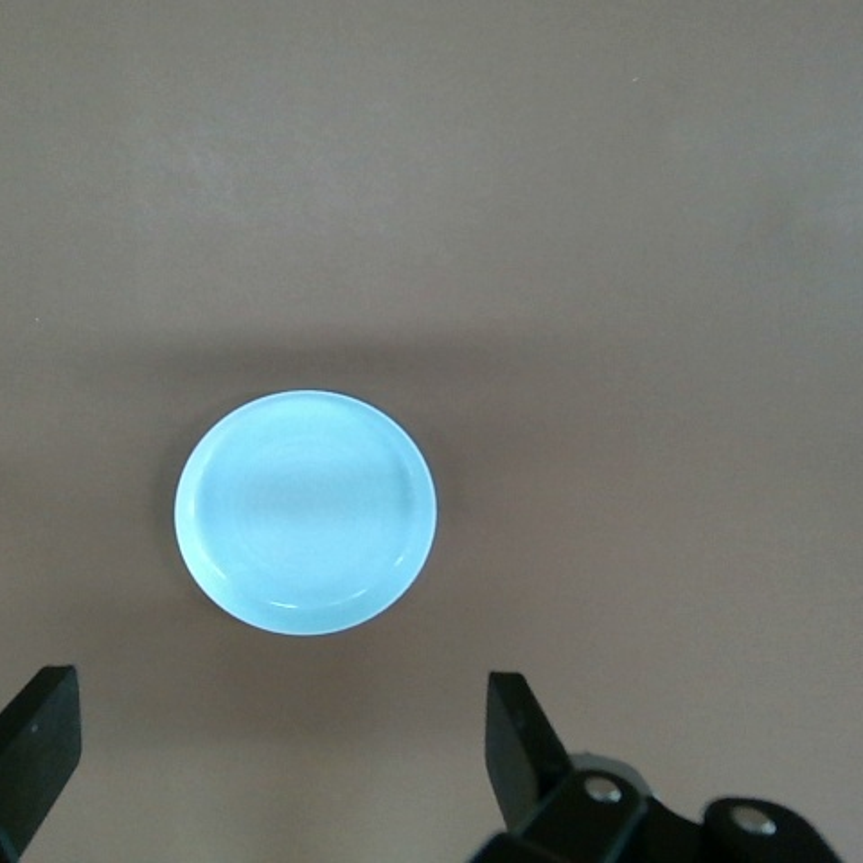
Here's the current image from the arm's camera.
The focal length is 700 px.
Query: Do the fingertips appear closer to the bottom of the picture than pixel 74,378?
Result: Yes.
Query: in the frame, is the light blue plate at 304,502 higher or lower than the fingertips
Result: In the frame, the light blue plate at 304,502 appears higher than the fingertips.
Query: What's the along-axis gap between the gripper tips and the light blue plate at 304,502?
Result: That'd be 34.1 centimeters.
